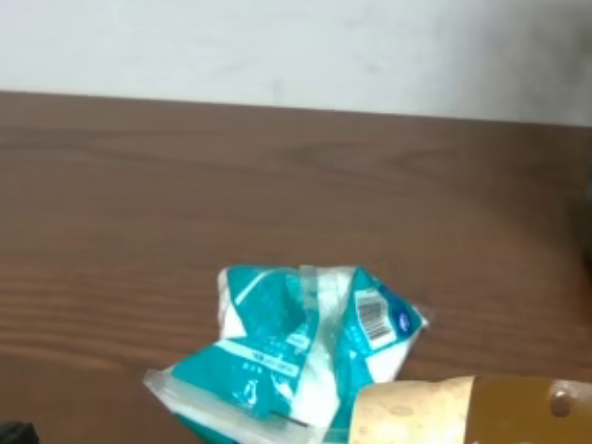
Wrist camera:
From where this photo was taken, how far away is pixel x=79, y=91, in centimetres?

approximately 63.8 cm

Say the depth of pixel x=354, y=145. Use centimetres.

approximately 55.1 cm

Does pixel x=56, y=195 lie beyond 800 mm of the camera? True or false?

false

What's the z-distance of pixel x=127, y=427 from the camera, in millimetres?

approximately 292 mm

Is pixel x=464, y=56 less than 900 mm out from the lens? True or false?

true

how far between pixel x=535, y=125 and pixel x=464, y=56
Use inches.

approximately 3.9 in

